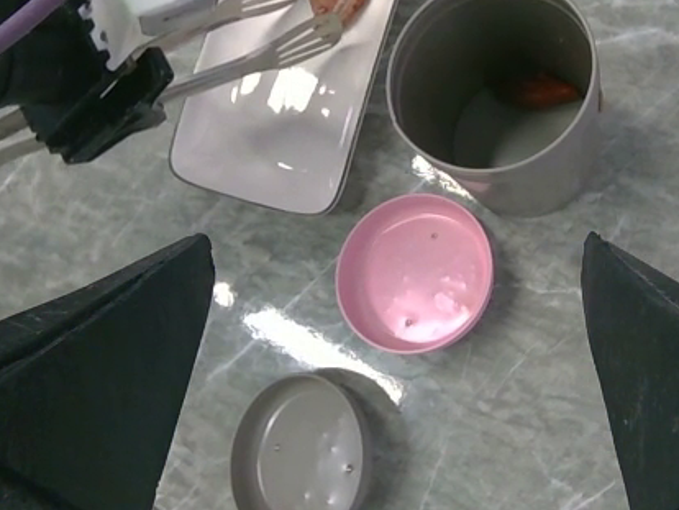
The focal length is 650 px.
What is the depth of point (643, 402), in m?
0.107
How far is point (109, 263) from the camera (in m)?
0.547
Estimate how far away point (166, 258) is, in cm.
12.6
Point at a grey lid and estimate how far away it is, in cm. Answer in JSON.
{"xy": [299, 446], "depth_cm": 46.3}
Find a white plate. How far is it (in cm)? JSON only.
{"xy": [266, 138], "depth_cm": 50.9}
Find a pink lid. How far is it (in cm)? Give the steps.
Pixel: (415, 266)
Opposite edges: (414, 195), (414, 351)
Size in the image = 351 − 195 = 156 px
Physical size ≈ 10.8 cm
Depth = focal length × physical size ÷ size in the image = 650 × 10.8 ÷ 156 = 45.0 cm
